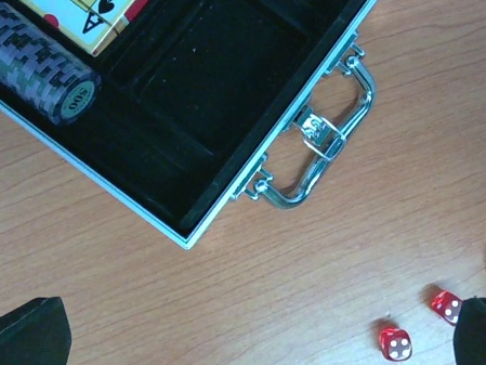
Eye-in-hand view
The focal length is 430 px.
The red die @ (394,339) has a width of 0.019 m.
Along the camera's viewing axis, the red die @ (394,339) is 0.259 m out.
